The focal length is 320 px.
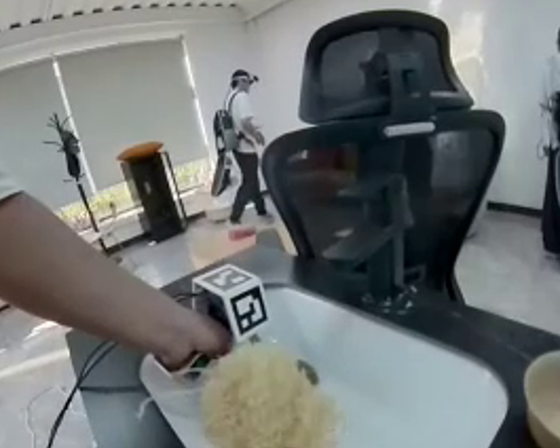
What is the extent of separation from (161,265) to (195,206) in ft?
4.402

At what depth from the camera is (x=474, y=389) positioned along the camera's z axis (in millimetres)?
276

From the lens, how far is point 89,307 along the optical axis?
26.0cm

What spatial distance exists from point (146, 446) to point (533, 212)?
139.75 inches

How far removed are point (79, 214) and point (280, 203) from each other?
3584mm

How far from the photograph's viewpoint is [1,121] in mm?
2759

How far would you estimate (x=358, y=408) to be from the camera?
290 mm

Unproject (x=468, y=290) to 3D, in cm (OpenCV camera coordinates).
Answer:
(121.1, 38.3, 186.6)

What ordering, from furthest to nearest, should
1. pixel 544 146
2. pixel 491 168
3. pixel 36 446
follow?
pixel 544 146
pixel 36 446
pixel 491 168

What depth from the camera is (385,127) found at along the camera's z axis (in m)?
0.552

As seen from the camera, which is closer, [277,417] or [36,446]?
[277,417]

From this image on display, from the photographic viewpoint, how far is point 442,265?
0.784m

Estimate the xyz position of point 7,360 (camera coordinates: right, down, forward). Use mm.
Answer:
(-2052, 926, 1765)

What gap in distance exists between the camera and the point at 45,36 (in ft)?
9.508

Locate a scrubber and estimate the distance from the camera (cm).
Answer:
(260, 406), 9.3 cm

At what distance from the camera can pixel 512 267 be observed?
6.619ft

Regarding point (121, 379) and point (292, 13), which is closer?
point (121, 379)

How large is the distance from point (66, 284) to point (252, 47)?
506.9 cm
